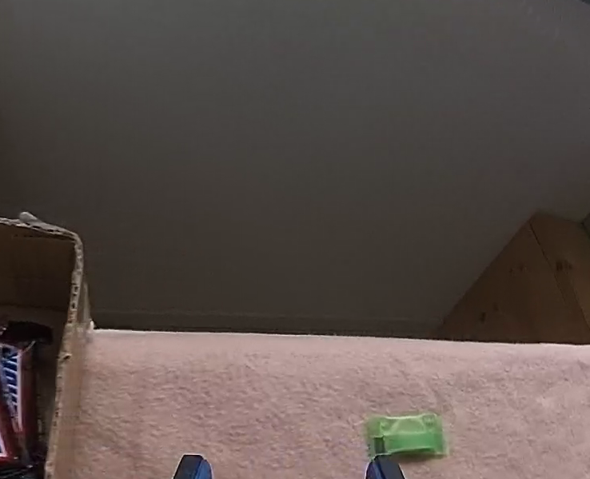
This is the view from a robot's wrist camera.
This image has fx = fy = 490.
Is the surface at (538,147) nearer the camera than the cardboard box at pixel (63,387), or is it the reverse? The cardboard box at pixel (63,387).
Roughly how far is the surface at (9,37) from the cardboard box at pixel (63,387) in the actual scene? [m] ~0.515 metres.
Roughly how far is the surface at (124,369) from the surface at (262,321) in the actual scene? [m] ~0.817 metres.
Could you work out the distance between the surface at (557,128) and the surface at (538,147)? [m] ~0.049 metres.
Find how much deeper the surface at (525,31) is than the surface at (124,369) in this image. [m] ~0.354 metres.
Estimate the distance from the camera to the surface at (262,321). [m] ~1.032 metres.
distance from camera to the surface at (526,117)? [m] ~0.695 metres.
